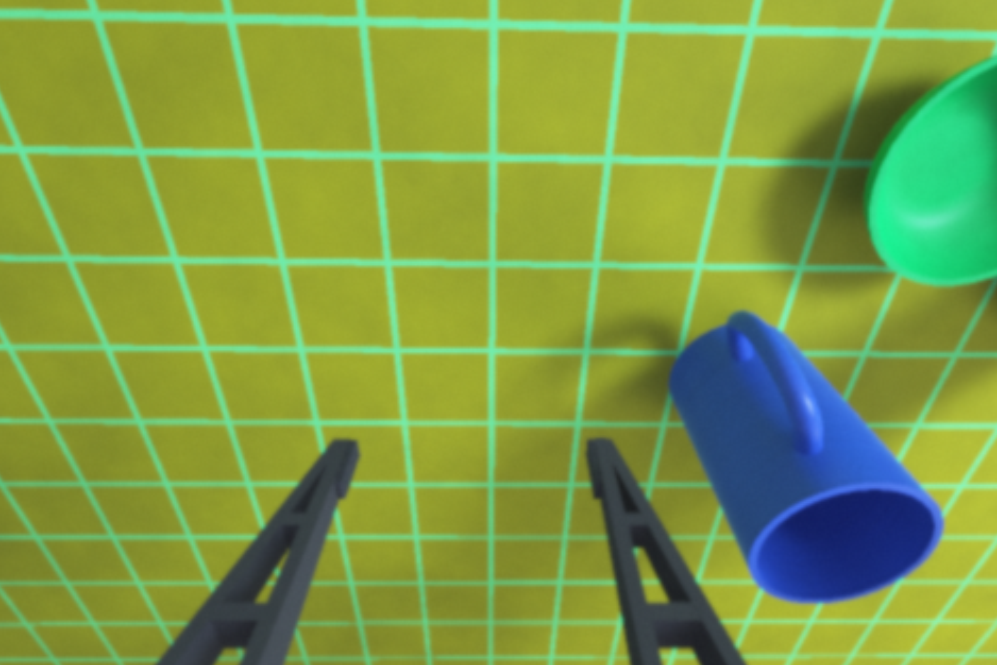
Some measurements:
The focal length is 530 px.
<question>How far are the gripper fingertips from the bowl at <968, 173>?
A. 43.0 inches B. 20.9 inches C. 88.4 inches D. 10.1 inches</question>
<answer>D</answer>
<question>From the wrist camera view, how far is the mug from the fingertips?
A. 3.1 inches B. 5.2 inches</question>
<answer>B</answer>
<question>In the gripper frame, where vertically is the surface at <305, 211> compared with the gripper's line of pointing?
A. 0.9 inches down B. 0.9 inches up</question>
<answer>B</answer>
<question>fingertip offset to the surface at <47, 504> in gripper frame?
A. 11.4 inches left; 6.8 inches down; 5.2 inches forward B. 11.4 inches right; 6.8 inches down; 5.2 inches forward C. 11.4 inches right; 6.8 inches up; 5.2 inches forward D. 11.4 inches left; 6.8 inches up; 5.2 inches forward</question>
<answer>A</answer>
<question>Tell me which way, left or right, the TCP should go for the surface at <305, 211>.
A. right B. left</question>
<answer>B</answer>
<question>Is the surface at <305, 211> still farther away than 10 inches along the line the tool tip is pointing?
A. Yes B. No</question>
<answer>B</answer>
